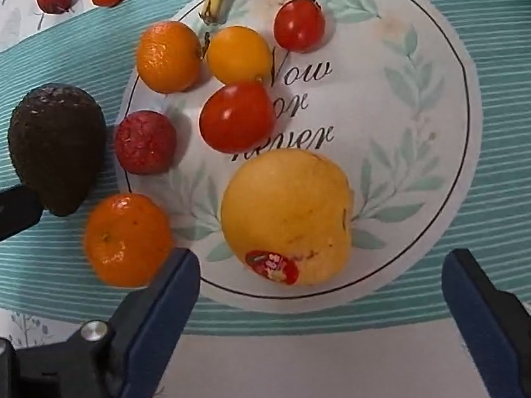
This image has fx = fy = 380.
Scanning the photo from right to left, which object comes up first: the tomato at (238, 113) or the dark avocado?
the tomato
If a sheet were pulled sideways across the picture so it covered the dark avocado before the tomato at (238, 113), which side would it come from, right or left?
left
Placing a thin print of this photo face up on a lightbox and looking down, which side would the white plate at (387, 100) appear on: right or left?
right
